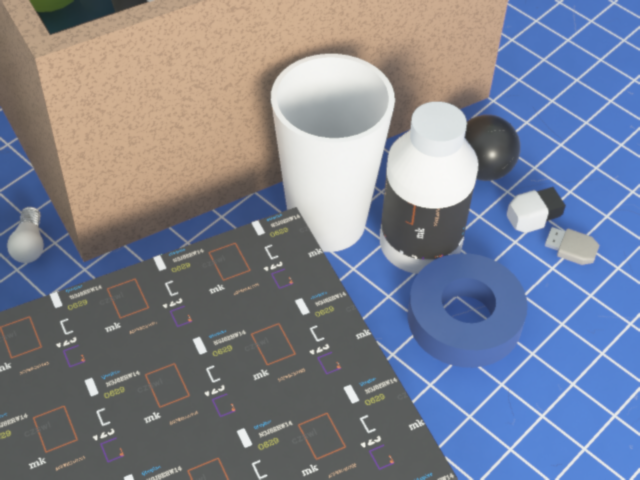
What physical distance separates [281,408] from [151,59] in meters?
0.20

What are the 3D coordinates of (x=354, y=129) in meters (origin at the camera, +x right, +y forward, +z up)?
(0.021, 0.687, 0.067)

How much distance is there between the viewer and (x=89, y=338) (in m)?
0.60

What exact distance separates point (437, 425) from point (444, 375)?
33 mm

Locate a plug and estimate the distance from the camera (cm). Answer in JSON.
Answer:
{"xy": [573, 245], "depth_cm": 70.7}

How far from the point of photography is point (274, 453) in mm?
565

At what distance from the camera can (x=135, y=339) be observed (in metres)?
0.60

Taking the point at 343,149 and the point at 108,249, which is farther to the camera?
the point at 108,249

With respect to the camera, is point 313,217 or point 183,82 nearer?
point 183,82

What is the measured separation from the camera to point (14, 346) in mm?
599

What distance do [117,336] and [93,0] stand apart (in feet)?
1.00

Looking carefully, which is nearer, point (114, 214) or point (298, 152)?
point (298, 152)

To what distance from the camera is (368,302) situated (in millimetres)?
686

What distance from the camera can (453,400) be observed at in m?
0.65

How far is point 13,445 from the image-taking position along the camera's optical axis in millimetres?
564

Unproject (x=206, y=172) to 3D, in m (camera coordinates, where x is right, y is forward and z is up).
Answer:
(-0.069, 0.696, 0.041)

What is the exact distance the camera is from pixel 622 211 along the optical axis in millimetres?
733

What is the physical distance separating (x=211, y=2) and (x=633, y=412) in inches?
12.81
